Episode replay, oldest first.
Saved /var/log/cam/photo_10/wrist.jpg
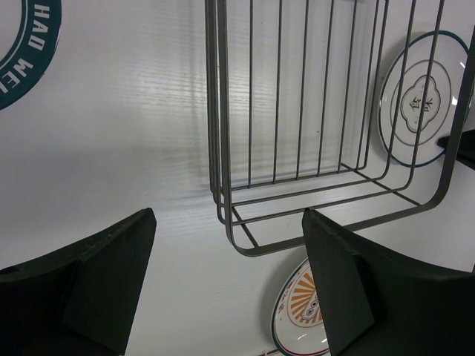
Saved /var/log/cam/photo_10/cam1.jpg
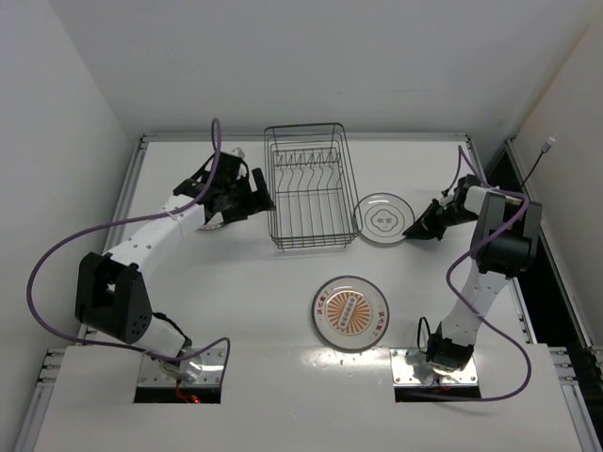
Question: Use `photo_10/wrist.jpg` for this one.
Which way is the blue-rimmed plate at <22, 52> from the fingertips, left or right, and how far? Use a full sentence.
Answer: The left-right offset of the blue-rimmed plate at <22, 52> with respect to the end effector is 14.9 cm to the left.

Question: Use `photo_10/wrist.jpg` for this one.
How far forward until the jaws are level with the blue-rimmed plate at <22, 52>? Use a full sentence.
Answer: Only counting the approach direction, the blue-rimmed plate at <22, 52> is forward of the fingertip plane by 12.2 cm.

